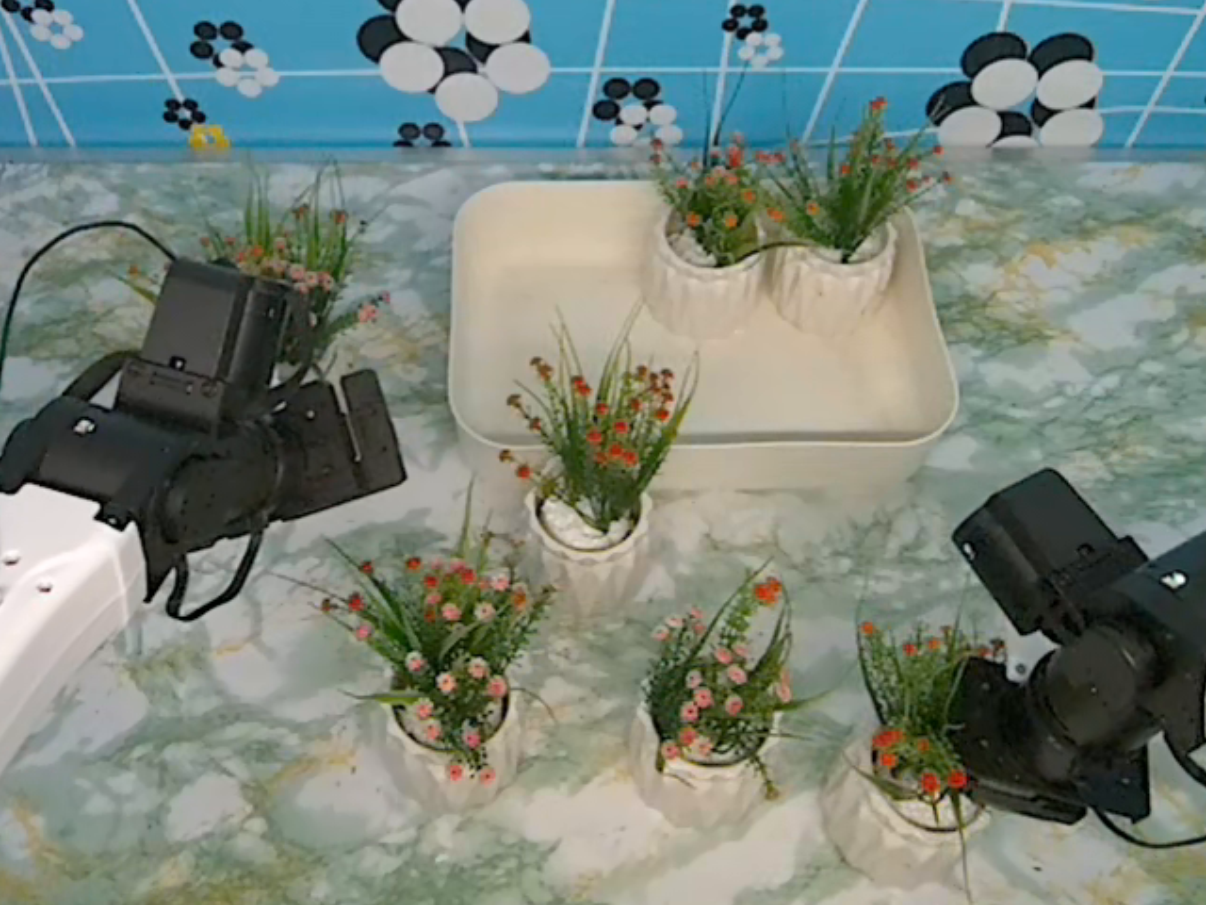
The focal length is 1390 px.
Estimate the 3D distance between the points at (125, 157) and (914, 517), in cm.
73.3
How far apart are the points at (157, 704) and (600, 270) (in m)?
0.472
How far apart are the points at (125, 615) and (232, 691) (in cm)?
39.4
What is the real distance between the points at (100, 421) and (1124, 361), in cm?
82.3
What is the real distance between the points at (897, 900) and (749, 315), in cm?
43.9
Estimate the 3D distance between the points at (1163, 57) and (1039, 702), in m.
0.696
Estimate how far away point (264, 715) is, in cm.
91.2
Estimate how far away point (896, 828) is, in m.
0.787
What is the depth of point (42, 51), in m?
1.185
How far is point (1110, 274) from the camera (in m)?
1.146
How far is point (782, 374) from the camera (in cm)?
109.5
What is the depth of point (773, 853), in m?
0.860
